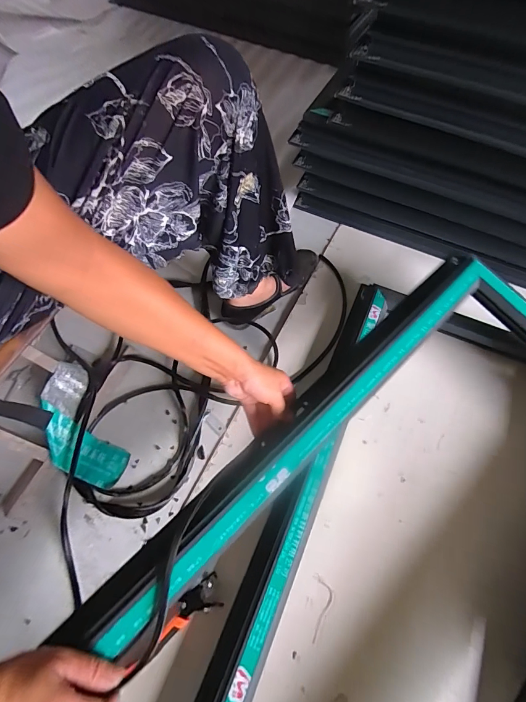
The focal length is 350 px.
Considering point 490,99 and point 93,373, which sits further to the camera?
point 93,373

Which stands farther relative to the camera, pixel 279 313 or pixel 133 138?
pixel 279 313

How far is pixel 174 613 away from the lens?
60.0 cm

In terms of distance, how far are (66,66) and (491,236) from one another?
146.3 cm

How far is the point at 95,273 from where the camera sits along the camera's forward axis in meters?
0.356

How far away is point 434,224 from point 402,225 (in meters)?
0.073

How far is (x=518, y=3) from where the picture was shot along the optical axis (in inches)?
13.11

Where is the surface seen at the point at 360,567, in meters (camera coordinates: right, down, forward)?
(0.157, 0.328, 0.603)

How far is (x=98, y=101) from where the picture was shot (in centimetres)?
31.8

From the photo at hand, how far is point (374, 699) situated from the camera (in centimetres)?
55.9

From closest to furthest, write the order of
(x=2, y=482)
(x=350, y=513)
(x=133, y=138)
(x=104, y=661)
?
(x=133, y=138), (x=104, y=661), (x=350, y=513), (x=2, y=482)

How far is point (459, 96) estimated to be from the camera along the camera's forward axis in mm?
456

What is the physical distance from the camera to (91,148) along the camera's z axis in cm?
33.3

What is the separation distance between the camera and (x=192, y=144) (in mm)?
341

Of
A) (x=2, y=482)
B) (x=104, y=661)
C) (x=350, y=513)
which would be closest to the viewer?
(x=104, y=661)

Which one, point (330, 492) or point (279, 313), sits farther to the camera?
point (279, 313)

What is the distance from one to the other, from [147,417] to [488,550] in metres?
0.610

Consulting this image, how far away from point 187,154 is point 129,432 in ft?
1.741

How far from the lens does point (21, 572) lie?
26.08 inches

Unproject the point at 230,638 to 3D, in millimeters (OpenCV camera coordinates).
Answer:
(-39, 391, 576)

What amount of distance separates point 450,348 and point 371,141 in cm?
43.2

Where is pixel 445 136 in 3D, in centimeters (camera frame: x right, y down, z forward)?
(30.2, -35.5, 51.2)

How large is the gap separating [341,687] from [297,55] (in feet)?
5.345
